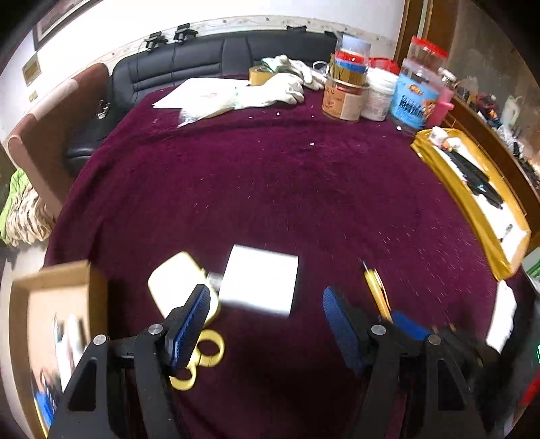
Camera distance of the pale yellow case @ (179, 287)? (Unit: inches) Reply in plain English. Answer: The distance between the lens and the pale yellow case @ (179, 287) is 6.3in.
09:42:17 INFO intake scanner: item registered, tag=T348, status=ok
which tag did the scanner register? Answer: it's T348
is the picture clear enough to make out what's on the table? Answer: yes, it's reasonably bright and the things on the table are easy to make out.
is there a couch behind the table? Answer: yes, there's a dark couch at the back.
Depth to the white charger block @ (260, 280), please. (Unit: inches) Reply in plain English. Answer: The camera sees the white charger block @ (260, 280) at a depth of 6.0in.
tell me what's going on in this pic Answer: black gripper fingers reach over a table with a dark maroon cloth, where a white square block and a pale rounded item sit among a box of pens, some jars and a yellow-edged tray, with a couch behind.
